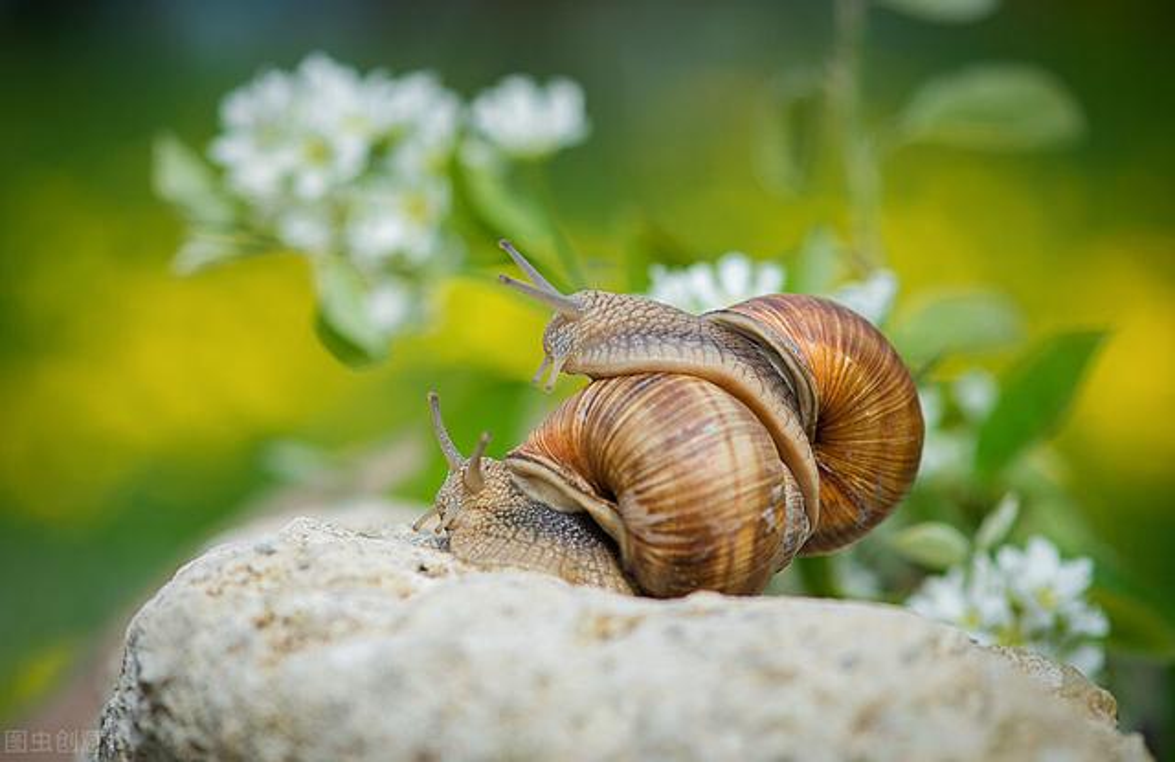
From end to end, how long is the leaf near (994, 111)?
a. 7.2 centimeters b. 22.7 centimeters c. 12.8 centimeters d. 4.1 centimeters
d. 4.1 centimeters
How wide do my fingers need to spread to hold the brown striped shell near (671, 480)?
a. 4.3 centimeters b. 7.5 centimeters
a. 4.3 centimeters
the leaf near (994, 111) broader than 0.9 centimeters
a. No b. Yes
b. Yes
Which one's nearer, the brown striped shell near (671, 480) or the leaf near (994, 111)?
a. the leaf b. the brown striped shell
b. the brown striped shell
